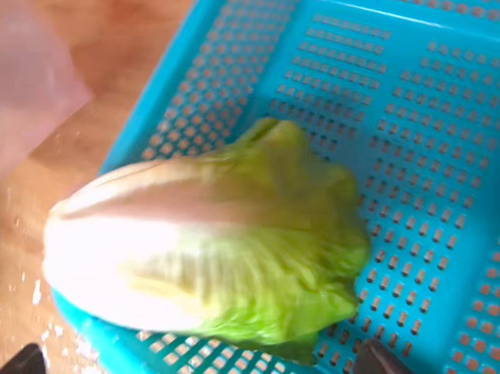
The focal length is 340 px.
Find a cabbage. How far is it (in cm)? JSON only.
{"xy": [221, 245], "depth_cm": 17.1}
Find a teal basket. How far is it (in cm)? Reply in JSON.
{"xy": [461, 22], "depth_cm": 27.2}
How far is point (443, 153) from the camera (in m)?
0.256
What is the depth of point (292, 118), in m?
0.302
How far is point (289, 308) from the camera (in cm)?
18.4
